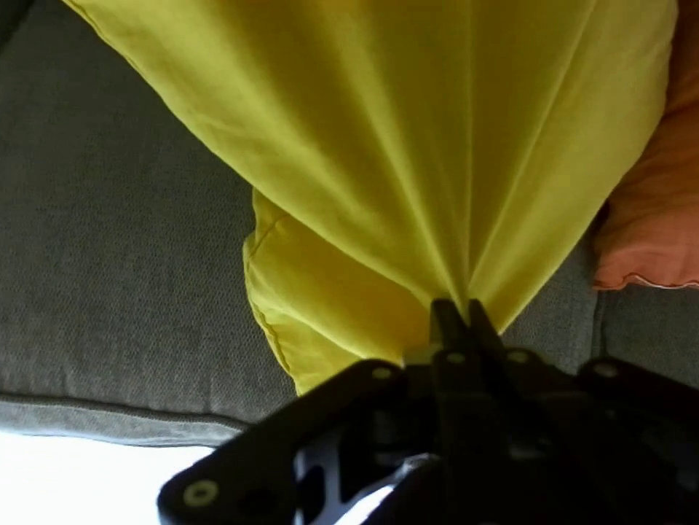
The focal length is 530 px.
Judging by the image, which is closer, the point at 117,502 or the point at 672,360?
the point at 672,360

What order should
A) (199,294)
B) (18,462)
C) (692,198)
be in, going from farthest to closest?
(18,462) → (199,294) → (692,198)

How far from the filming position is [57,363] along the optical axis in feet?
1.45

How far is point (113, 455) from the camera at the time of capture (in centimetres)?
57.1

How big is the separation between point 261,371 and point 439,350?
32.0 centimetres

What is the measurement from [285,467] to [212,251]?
35.8 centimetres

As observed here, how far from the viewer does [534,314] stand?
429 mm

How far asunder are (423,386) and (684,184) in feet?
1.12

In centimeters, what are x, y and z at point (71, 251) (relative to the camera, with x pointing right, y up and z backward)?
(-22.1, 0.8, -43.3)

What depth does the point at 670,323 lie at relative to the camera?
1.459 feet

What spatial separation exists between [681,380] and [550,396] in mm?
411

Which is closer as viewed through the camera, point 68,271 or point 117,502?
point 68,271

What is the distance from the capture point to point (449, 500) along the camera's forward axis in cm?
7.4

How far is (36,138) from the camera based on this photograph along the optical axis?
17.68 inches

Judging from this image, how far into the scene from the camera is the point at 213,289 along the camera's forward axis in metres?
0.43

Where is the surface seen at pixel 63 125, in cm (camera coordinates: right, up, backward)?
(-23.7, 11.3, -45.2)

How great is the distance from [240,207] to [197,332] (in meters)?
0.11

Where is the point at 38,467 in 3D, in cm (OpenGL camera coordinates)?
(-32.8, -21.7, -57.3)

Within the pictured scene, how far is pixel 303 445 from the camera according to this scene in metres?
0.10

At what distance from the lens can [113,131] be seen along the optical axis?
44.9 centimetres

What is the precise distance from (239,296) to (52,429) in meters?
0.23

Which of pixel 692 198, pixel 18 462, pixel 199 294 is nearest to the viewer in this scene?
pixel 692 198
